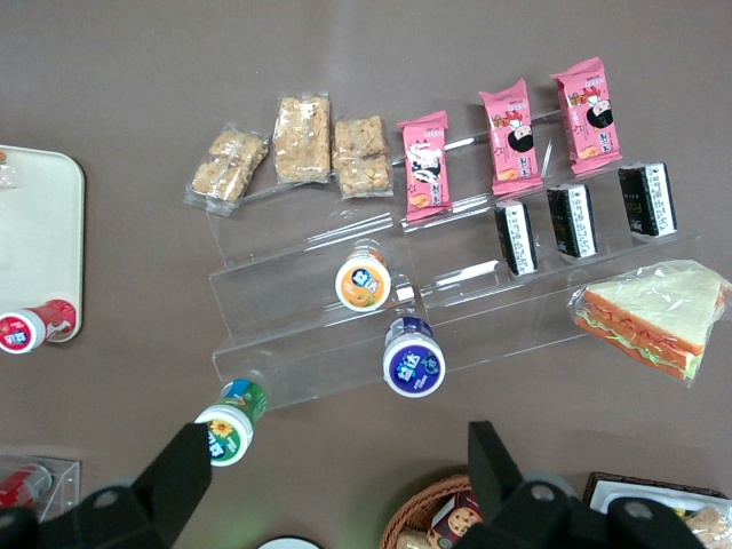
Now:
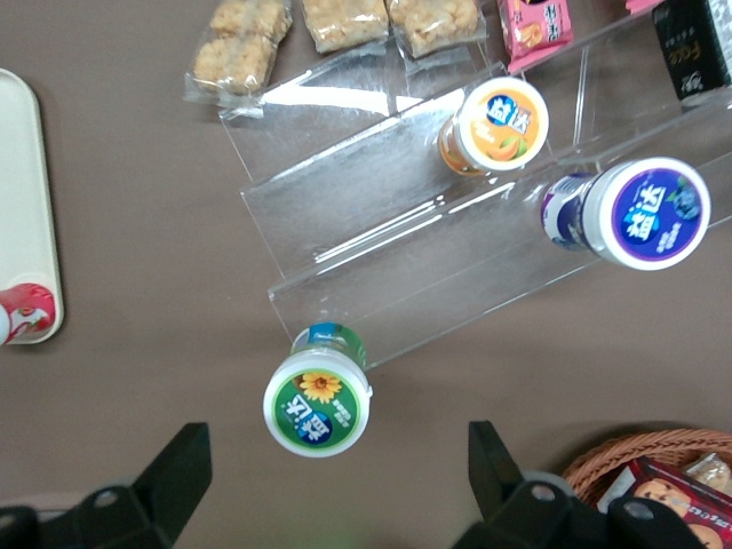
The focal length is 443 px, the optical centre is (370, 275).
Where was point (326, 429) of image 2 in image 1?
[222, 451]
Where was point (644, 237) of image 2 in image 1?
[407, 379]
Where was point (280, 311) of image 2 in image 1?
[218, 366]
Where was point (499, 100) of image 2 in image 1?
[360, 271]
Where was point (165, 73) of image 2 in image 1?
[174, 171]
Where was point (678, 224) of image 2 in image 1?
[426, 376]
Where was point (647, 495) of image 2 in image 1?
[457, 517]
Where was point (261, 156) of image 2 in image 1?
[234, 238]
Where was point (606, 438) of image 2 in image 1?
[455, 473]
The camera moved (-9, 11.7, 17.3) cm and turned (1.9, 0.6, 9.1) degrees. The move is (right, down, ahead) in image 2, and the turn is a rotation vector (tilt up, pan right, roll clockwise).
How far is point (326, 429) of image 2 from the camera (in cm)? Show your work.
Match in image 1: (222, 451)
Lens distortion: small
With the camera's turn undone = (222, 451) rotated by (-1.9, -0.6, -9.1) degrees = (246, 491)
Parallax in x = 246 − 326 = -80 px
Pixels from centre = 246 − 370 = -124 px
Depth = (focal length × move right − pixels from centre × move ahead) / parallax = (443 × (-9) − (-124) × 17.3) / (-80) = (-3987 − (-2145.2)) / (-80) = -1841.8 / (-80) = 23.0 cm
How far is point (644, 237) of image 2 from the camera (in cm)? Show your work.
Match in image 1: (407, 379)
Lens distortion: small
With the camera's turn undone = (407, 379) rotated by (-1.9, -0.6, -9.1) degrees = (420, 388)
Parallax in x = 420 − 644 = -224 px
Pixels from centre = 420 − 370 = 50 px
Depth = (focal length × move right − pixels from centre × move ahead) / parallax = (443 × (-9) − 50 × 17.3) / (-224) = (-3987 − 865) / (-224) = -4852 / (-224) = 21.7 cm
